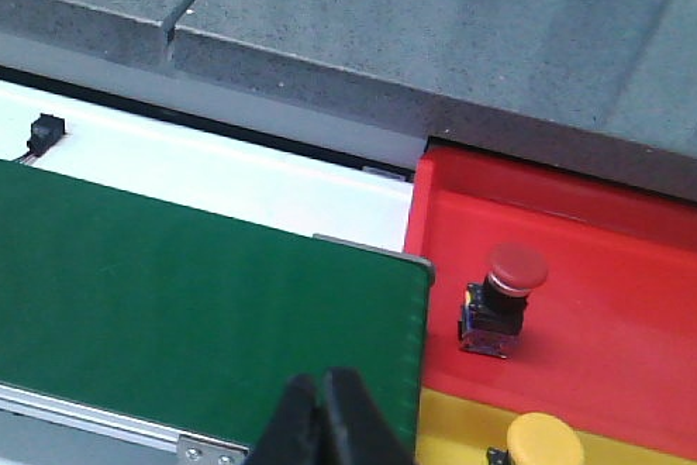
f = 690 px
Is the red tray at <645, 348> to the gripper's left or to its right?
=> right
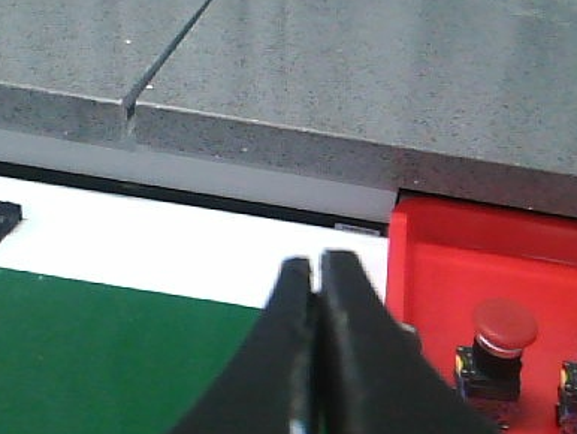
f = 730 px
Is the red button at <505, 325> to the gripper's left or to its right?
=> right
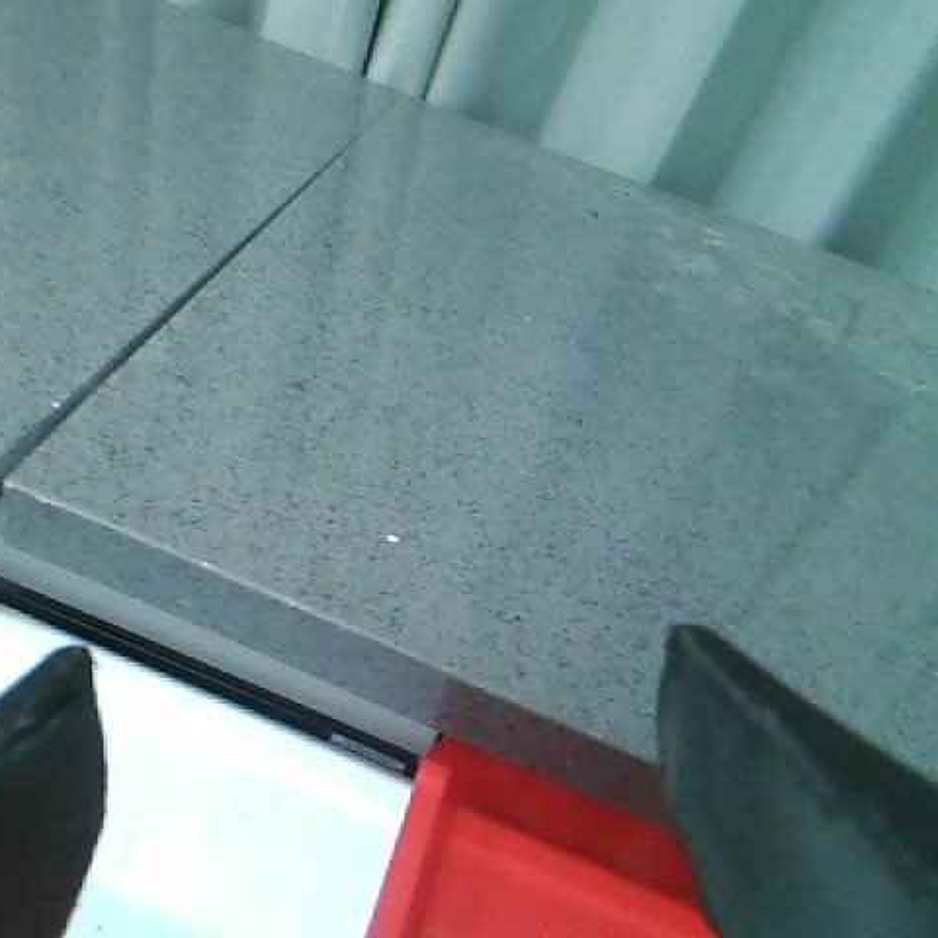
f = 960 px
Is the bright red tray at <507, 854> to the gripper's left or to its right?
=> right
